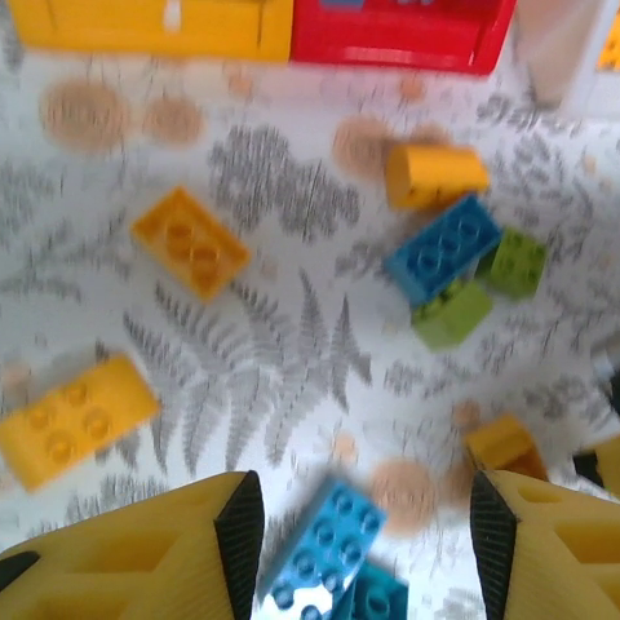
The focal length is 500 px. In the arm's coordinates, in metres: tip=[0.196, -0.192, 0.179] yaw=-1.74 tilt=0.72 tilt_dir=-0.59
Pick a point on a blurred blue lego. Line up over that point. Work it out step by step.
Blurred blue lego: pixel (327, 543)
Spot straight below the gripper: (253, 443)
Gap right in the image ≈ 0.032 m
Gap up in the image ≈ -0.044 m
Image right, in the arm's axes = (cos(yaw), sin(yaw)) = (cos(-1.74), sin(-1.74)) = (-0.168, -0.986)
Image up, in the arm's axes = (-sin(yaw), cos(yaw)) = (0.986, -0.168)
Move = gap right * image right + gap up * image up = 0.032 * (-0.168, -0.986) + (-0.044) * (0.986, -0.168) = (-0.049, -0.024) m
Goal = tip + move = (0.196, -0.192) + (-0.049, -0.024) = (0.147, -0.216) m
Length of the move = sqrt((-0.049)^2 + (-0.024)^2) = 0.055 m
Lined up already (within 0.02 m)? 0.055 >= 0.02, so no
